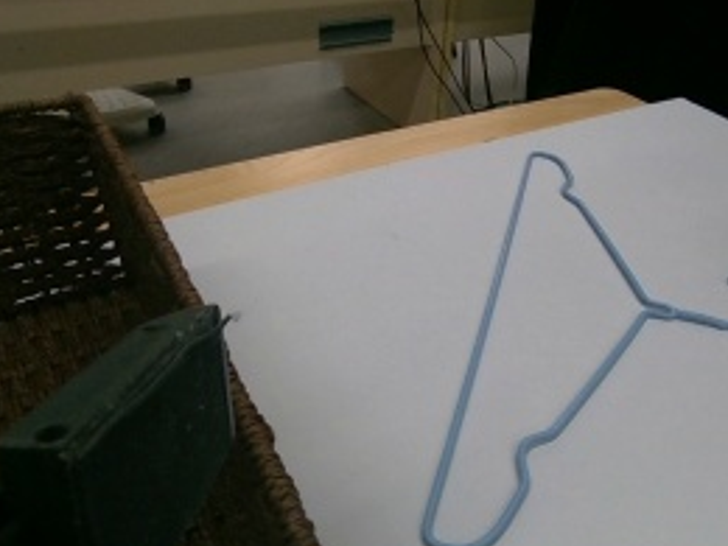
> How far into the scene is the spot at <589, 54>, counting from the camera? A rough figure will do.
132 cm
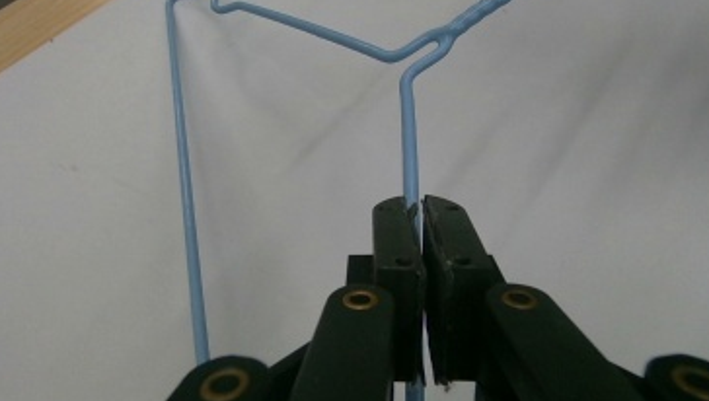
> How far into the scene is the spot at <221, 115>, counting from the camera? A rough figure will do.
24 cm
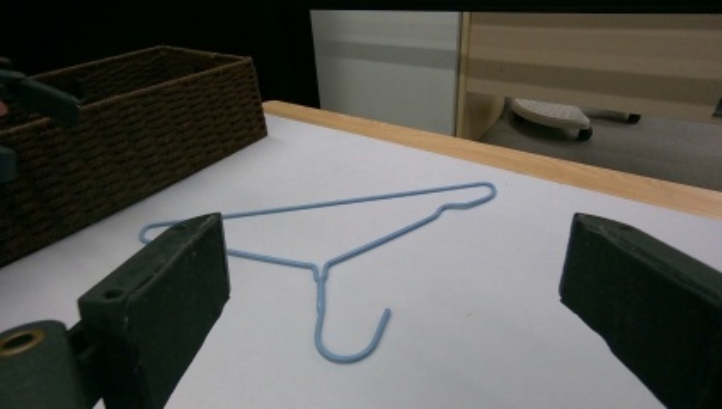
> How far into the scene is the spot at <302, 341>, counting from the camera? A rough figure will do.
27 cm
